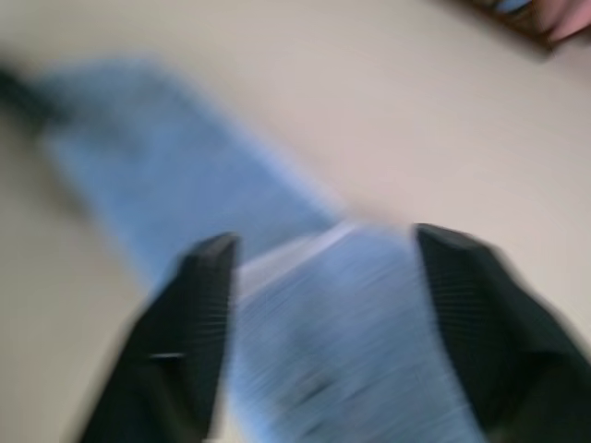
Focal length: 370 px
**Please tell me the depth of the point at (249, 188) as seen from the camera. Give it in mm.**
About 207 mm from the camera.

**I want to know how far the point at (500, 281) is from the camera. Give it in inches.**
2.8 in or so.

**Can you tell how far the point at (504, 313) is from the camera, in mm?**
The camera is 66 mm from the point at (504, 313).

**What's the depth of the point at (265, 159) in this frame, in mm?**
222 mm, roughly.

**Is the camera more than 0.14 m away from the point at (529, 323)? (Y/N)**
N

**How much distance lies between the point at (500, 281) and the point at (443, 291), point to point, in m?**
Close to 0.016 m.

